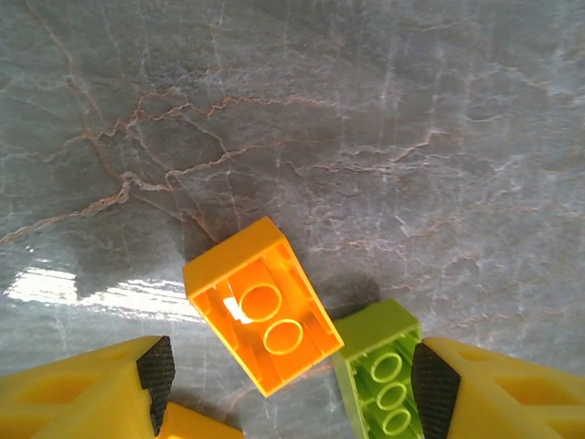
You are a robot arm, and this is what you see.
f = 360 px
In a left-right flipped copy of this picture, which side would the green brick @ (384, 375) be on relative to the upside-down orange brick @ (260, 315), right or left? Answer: Left
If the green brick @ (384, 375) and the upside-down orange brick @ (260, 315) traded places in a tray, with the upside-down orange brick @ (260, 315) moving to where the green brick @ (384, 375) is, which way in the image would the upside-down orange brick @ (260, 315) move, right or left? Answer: Right
